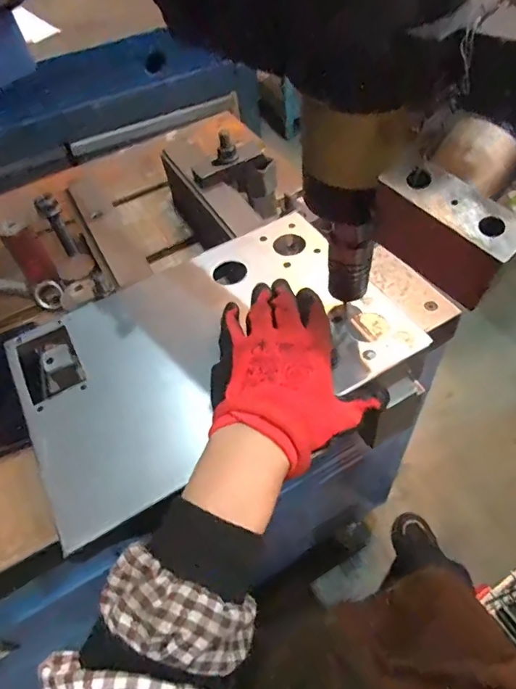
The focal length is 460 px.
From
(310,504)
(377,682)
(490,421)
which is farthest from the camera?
(490,421)

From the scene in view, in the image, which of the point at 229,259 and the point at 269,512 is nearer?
the point at 269,512

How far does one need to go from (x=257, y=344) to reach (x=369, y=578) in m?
0.957

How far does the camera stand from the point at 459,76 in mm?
191

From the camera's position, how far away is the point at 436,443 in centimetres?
126.6

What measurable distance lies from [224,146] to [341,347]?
344mm

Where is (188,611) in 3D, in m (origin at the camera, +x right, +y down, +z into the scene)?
(-0.034, 0.132, 0.228)

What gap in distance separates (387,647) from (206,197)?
568mm

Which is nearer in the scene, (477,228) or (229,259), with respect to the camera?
(477,228)

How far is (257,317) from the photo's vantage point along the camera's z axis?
354 mm

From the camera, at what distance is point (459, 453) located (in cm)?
124.9

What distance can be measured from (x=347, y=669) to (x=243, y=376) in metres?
0.396

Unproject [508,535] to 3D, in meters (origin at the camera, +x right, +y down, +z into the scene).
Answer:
(0.554, 0.422, 1.021)

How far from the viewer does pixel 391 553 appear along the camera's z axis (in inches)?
43.16

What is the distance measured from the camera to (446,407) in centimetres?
130.1

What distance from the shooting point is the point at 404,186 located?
0.216 m

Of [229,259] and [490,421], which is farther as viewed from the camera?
[490,421]

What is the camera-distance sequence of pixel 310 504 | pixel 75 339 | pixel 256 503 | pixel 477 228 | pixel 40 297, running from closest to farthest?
pixel 477 228 → pixel 256 503 → pixel 75 339 → pixel 40 297 → pixel 310 504

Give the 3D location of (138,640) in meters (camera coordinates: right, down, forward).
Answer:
(-0.058, 0.144, 0.224)

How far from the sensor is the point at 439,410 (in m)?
1.303

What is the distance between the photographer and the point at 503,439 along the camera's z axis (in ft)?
4.065

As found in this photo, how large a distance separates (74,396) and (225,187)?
1.116ft

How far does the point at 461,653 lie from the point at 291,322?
1.423 ft
